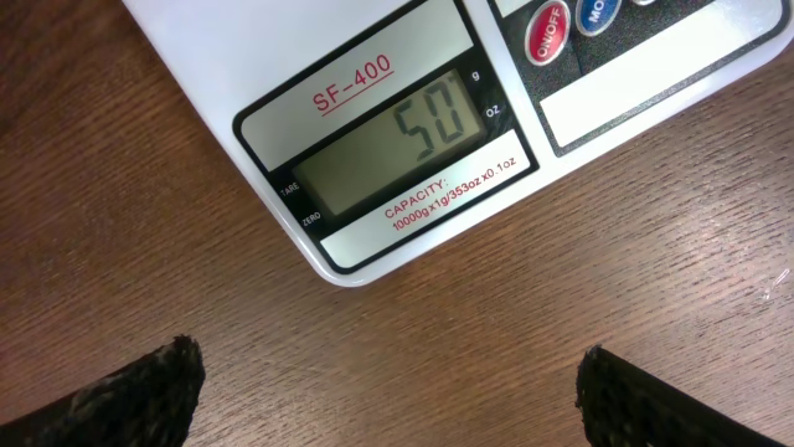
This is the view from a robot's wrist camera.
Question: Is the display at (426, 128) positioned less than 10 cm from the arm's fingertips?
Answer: yes

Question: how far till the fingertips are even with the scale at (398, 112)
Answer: Looks like 4.0 cm.

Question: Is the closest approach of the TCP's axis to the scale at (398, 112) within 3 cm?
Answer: no

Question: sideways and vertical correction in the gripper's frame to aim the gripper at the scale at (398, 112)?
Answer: The gripper should go 0.1 cm to the right and 5.1 cm up.

